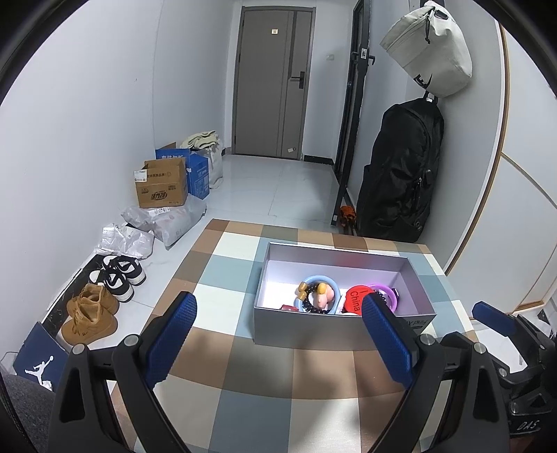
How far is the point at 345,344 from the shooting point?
0.611 feet

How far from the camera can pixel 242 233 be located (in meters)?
0.36

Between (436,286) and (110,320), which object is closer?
(436,286)

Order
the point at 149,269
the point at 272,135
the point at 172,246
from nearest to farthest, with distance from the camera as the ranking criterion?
1. the point at 149,269
2. the point at 172,246
3. the point at 272,135

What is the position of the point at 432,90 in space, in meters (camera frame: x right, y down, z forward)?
(0.387, -0.370, 0.333)

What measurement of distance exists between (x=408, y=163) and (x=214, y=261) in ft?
1.54

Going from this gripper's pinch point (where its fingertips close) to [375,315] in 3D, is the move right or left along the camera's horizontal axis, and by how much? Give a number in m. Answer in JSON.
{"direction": "right", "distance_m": 0.046}

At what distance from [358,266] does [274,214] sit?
1.06 m

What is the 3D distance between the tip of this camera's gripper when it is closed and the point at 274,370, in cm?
10.0

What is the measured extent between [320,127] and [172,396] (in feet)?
8.29

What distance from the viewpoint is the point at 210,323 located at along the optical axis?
0.21 metres

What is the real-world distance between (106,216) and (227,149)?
190.2 cm

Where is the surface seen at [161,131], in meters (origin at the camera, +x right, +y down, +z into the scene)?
(-0.740, -0.674, 1.096)

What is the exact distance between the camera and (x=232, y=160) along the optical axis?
7.339 ft

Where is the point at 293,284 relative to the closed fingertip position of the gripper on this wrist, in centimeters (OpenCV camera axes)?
(2.1, 2.5, 14.0)

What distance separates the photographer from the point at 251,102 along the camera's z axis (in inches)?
81.75

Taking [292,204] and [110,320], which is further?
[292,204]

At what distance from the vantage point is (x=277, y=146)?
92.93 inches

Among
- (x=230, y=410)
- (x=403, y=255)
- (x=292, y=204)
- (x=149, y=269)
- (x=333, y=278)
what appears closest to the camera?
(x=230, y=410)

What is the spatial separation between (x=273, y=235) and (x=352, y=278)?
0.16 metres

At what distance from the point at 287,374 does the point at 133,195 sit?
117.3 cm

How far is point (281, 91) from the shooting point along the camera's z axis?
77.71 inches

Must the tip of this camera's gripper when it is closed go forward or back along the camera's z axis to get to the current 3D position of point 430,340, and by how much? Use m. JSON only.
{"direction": "back", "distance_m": 0.069}

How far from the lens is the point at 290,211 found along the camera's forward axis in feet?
4.38

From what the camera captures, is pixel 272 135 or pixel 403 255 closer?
pixel 403 255

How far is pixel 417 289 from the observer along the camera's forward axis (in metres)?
0.20

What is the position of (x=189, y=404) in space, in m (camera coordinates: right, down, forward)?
(-0.077, 0.145, 0.133)
